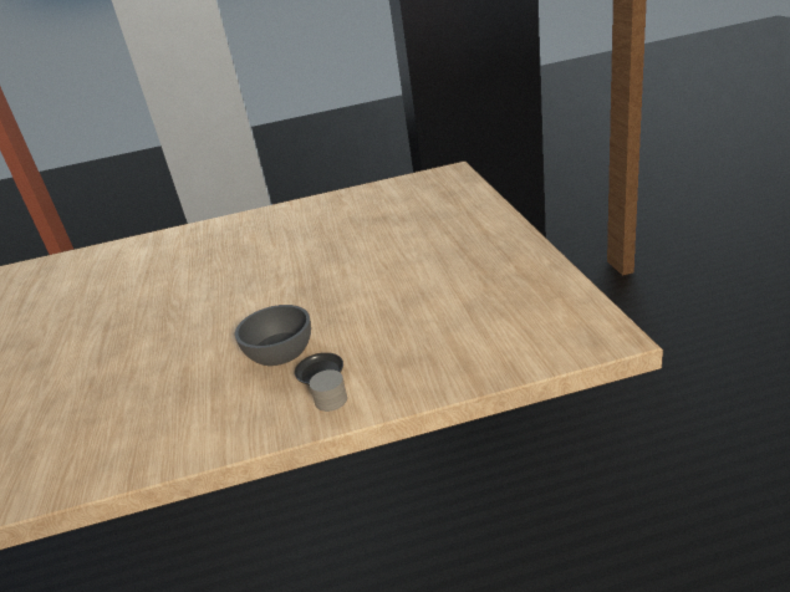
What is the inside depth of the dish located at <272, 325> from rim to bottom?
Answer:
4cm.
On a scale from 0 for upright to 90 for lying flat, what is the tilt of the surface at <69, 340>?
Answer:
90°.
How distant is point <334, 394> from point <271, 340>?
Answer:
18cm.
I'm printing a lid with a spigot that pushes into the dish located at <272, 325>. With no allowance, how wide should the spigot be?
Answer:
9cm.
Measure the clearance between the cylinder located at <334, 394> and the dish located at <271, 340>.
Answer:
7cm.
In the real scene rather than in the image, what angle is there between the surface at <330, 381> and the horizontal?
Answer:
1°.
